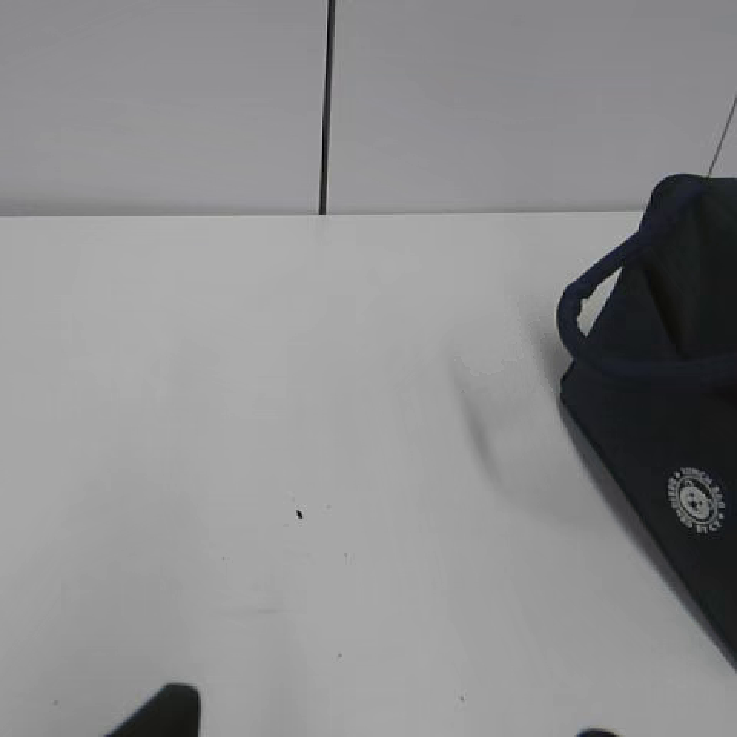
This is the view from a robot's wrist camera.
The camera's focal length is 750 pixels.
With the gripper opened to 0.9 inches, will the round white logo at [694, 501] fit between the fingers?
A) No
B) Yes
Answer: A
